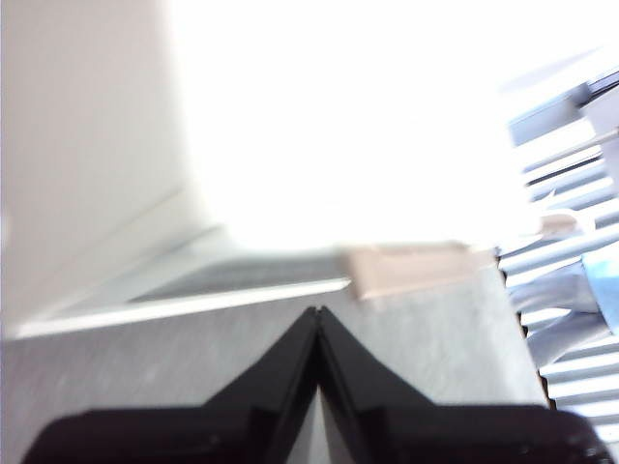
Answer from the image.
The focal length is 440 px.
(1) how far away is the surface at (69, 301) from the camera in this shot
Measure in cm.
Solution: 18.1 centimetres
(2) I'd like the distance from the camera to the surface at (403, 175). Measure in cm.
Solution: 20.5 centimetres
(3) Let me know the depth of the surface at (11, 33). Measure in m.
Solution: 0.203 metres
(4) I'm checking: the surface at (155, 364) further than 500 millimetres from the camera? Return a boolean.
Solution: false
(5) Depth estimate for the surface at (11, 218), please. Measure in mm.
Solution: 210 millimetres
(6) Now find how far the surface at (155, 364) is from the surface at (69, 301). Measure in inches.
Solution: 5.5 inches
